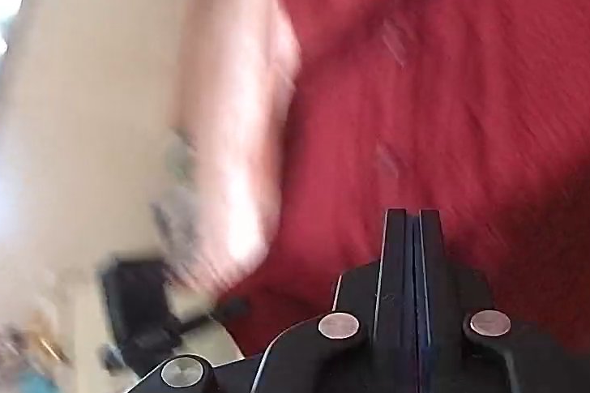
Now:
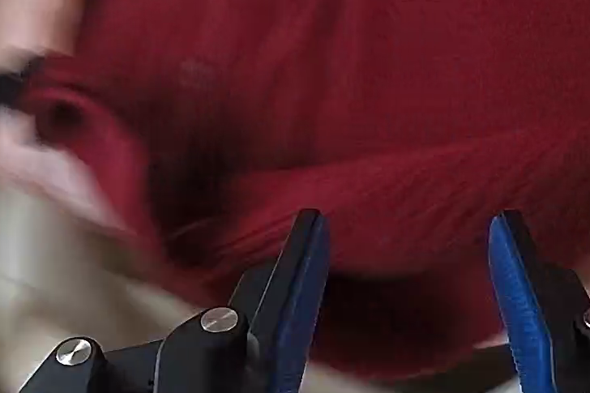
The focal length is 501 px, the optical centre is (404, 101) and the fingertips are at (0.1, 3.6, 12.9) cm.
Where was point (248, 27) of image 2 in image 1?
[417, 114]
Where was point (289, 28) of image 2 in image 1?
[449, 102]
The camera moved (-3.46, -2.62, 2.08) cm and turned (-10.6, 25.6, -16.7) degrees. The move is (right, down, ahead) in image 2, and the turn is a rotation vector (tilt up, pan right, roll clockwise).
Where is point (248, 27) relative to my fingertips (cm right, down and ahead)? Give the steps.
Same point in image 1: (417, 114)
Lens distortion: too large to triangulate
Depth by eye ≈ 26.1 cm
Right of the camera ≈ -8.5 cm
Down from the camera ≈ -4.0 cm
Offset = (right, down, depth) - fingertips = (-8.5, -4.0, 26.1) - (0.1, 3.6, 12.9) = (-8.6, -7.6, 13.2) cm
Between the fingers? no
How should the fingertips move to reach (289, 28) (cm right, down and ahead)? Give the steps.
Same point in image 1: (449, 102)
Lens distortion: small
Corrected for the turn = (449, 102) rotated by (10.6, -25.6, 16.7) degrees = (231, -16)
Shift in x = 231 - 289 = -58 px
Pixels from centre = 231 - 404 = -173 px
Depth = (focal length × move right - pixels from centre × move ahead) / shift = (501 × (-3.46) - (-173) × 2.08) / (-58) = (-1733.46 - (-359.84)) / (-58) = -1373.62 / (-58) = 23.7 cm
Right of the camera = (x - centre x) × depth / focal length = (289 - 404) × 23.7 / 501 = -5.4 cm
Down from the camera = (y - centre y) × depth / focal length = (28 - 101) × 23.7 / 501 = -3.5 cm
Offset = (right, down, depth) - fingertips = (-5.4, -3.5, 23.7) - (0.1, 3.6, 12.9) = (-5.5, -7.1, 10.8) cm
Between the fingers? no
